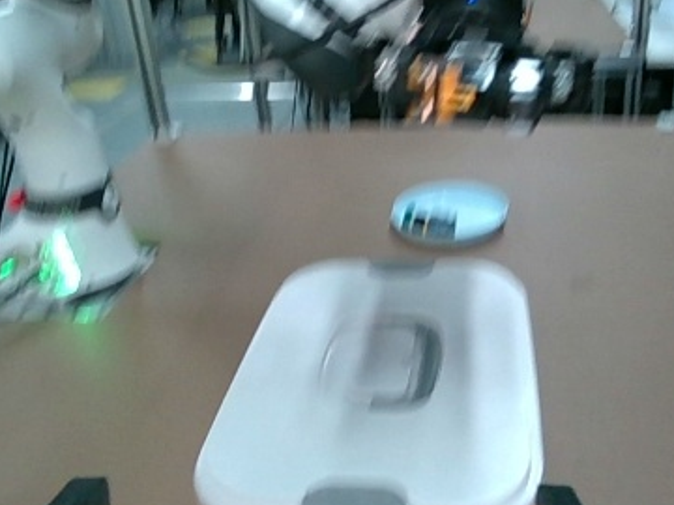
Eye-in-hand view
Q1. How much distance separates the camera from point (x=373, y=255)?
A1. Approx. 108.2 centimetres

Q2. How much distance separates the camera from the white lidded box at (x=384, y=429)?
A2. Approx. 51.7 centimetres

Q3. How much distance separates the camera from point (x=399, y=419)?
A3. Approx. 52.3 centimetres

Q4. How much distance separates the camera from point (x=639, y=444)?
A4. Approx. 68.8 centimetres

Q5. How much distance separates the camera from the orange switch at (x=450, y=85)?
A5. Approx. 49.6 centimetres

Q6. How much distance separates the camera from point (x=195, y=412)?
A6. Approx. 80.2 centimetres

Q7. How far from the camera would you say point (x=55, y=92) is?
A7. Approx. 93.4 centimetres

